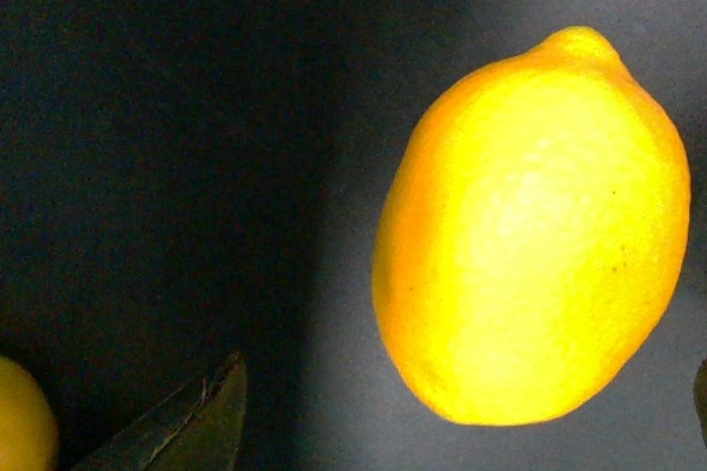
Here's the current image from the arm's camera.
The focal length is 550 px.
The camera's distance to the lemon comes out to 0.092 m.
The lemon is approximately 0.072 m in width.
